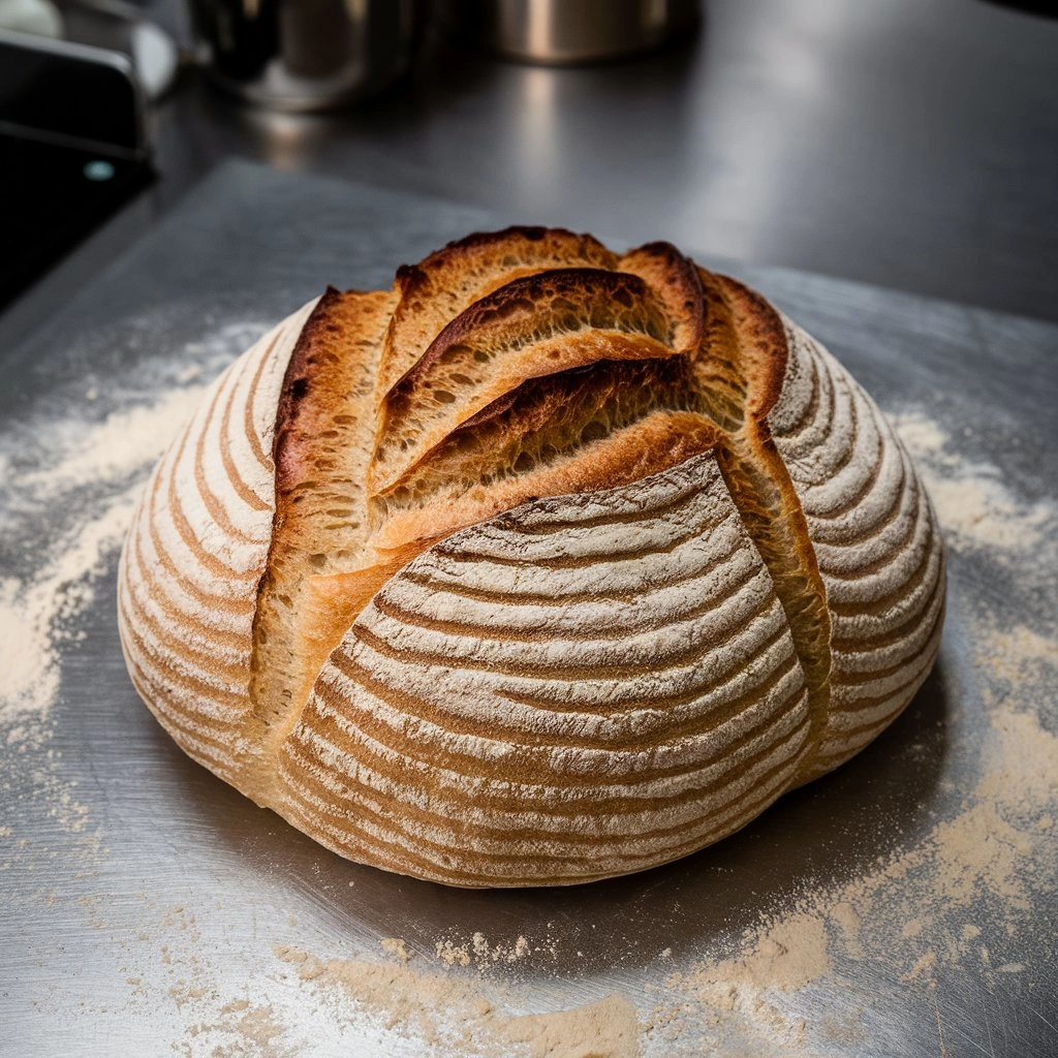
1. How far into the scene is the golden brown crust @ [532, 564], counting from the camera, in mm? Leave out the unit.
553
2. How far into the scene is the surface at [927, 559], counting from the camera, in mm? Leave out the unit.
616
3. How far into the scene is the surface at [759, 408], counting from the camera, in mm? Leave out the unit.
598
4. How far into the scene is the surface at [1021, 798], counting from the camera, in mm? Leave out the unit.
607
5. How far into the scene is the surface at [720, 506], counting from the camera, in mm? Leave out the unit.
571
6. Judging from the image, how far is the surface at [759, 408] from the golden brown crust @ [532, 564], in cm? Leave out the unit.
9.2
